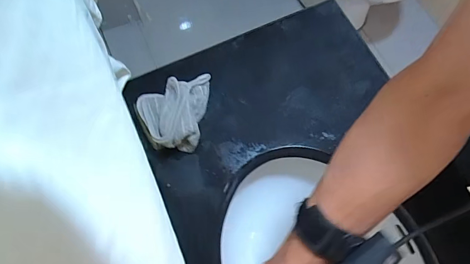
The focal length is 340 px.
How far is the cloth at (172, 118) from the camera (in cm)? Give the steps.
Edges: (173, 76), (173, 148)
Real span ≈ 11.6 cm
Span in the image = 148 - 76 = 72 px
Distance = focal length · real span / span in the image = 340 · 11.6 / 72 = 54.8 cm
